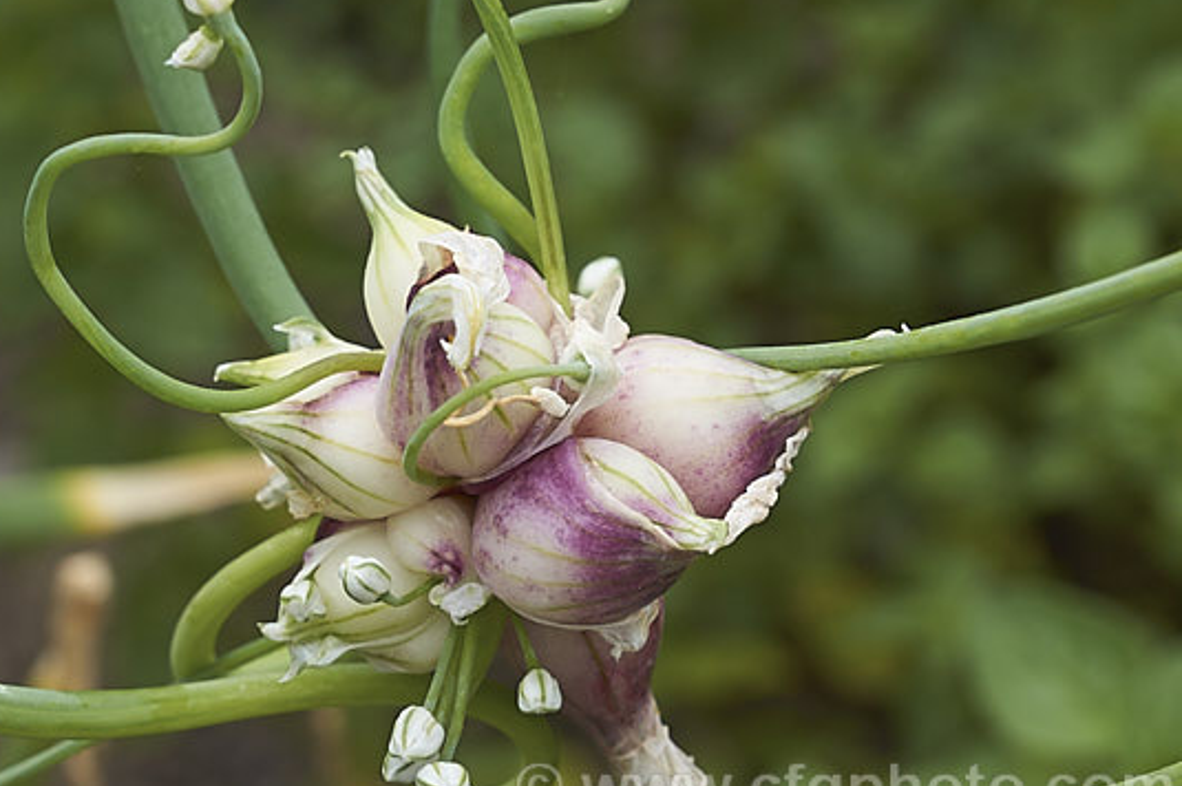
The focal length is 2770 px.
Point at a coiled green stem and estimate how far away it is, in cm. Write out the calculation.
Location: (162, 149)
Edges: (193, 409), (210, 20)
Span in pixels = √((210 - 193)² + (409 - 20)²) = 389 px
Physical span ≈ 3.3 cm
Distance from the camera = focal length · physical span / span in pixels = 2770 · 3.3 / 389 = 23.5 cm
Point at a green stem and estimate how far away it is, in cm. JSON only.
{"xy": [524, 34], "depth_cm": 25.9}
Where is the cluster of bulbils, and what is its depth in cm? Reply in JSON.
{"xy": [509, 480], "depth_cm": 24.5}
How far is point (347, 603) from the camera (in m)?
0.24
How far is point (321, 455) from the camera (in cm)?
24.4
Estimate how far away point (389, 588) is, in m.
0.24
